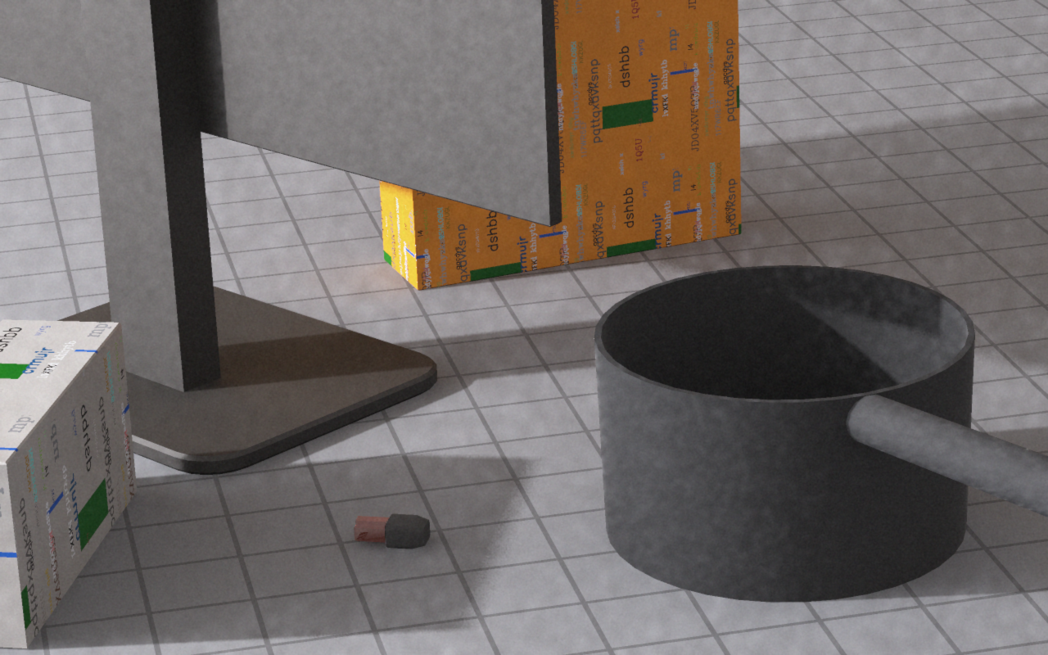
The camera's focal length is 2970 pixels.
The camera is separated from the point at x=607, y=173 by 5.6 feet.
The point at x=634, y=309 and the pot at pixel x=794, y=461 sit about 0.5 feet from each other.
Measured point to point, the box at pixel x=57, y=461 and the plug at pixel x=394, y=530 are 0.5 feet apart.
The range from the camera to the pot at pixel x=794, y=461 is 4.1 feet.
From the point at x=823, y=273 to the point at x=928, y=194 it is 1.3 feet.
